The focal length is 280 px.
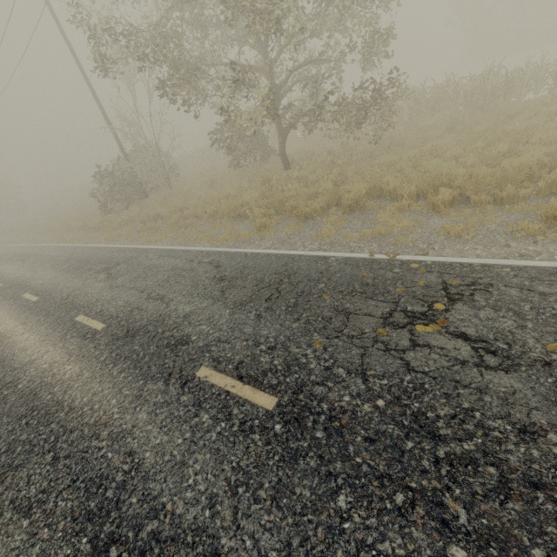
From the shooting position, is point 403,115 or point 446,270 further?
point 403,115

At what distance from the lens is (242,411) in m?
3.56

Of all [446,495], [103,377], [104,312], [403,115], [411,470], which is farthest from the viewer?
[403,115]

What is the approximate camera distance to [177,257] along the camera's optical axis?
349 inches

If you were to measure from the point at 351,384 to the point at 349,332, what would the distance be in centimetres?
88

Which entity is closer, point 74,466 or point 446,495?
point 446,495

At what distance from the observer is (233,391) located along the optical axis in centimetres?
386

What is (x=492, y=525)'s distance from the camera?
6.95 feet

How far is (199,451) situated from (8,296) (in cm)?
1197

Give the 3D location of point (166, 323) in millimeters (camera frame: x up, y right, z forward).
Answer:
(-930, -2320, 5777)

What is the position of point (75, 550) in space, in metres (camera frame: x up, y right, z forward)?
(-2.82, -2.10, 2.88)

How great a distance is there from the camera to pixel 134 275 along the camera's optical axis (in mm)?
8570

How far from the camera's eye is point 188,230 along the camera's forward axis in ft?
37.7

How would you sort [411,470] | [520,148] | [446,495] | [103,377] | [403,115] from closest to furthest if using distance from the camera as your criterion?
[446,495]
[411,470]
[103,377]
[520,148]
[403,115]

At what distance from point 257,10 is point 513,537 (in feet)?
32.9

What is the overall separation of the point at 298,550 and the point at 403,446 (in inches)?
50.7

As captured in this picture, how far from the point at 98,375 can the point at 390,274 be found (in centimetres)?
558

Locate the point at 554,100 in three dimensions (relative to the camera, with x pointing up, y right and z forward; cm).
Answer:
(640, 993, 1001)

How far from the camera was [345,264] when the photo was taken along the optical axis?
5754mm

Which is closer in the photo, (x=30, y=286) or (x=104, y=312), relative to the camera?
(x=104, y=312)

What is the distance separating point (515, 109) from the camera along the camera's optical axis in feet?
37.0

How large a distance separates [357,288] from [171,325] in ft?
12.2

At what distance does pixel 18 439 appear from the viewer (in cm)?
442
